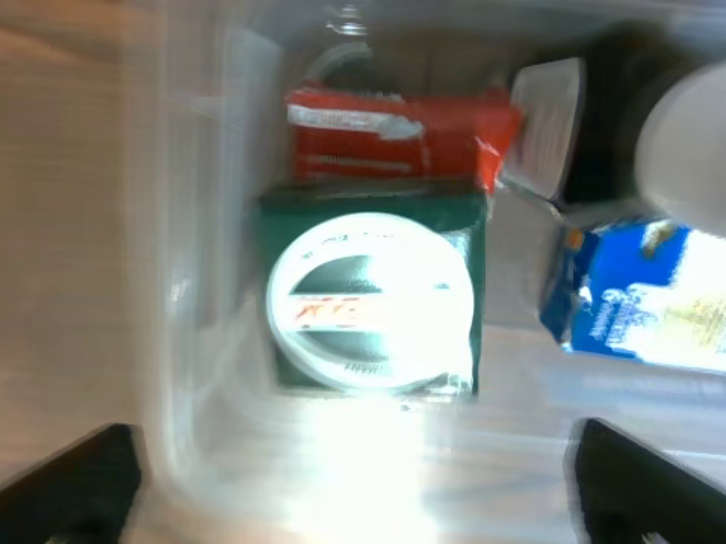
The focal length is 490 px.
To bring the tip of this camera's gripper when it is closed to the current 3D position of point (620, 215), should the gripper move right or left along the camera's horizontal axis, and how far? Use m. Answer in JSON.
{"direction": "right", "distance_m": 0.074}

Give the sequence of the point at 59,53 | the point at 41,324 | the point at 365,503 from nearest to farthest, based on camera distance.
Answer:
the point at 59,53 < the point at 41,324 < the point at 365,503

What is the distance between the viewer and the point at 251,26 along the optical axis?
177 mm

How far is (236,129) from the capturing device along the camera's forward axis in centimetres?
18.9

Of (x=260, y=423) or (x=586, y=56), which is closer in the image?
(x=586, y=56)

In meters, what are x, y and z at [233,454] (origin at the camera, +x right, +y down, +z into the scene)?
(-0.065, 0.091, 0.241)

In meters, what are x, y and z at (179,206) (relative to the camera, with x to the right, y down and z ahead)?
(-0.076, -0.027, 0.199)

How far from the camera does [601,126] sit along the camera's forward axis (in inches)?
4.95

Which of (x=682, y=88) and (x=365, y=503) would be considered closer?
(x=682, y=88)

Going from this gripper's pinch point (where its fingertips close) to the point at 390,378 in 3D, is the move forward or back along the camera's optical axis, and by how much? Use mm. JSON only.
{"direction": "forward", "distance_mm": 52}

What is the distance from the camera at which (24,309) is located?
0.214 meters

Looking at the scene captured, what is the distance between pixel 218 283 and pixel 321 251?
9.0cm

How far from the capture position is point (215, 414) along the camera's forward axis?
0.233 metres

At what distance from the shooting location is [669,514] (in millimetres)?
71

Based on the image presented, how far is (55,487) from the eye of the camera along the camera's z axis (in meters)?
0.076

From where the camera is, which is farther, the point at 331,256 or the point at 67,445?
the point at 331,256

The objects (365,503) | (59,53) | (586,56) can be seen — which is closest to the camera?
(586,56)

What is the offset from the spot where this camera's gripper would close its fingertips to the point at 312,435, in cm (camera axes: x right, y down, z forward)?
(-2.0, 4.6, 14.3)

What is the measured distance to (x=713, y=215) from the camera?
9.3 centimetres

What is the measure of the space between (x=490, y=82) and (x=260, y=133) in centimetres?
8.9

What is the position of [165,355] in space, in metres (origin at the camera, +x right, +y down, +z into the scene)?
(-0.091, 0.039, 0.222)

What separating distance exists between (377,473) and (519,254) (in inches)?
5.09

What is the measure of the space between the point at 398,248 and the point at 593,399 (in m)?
0.154

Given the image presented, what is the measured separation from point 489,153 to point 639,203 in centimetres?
5.0

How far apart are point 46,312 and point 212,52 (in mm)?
137

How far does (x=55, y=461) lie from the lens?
3.10 inches

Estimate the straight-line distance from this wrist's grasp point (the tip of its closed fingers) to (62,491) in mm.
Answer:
49
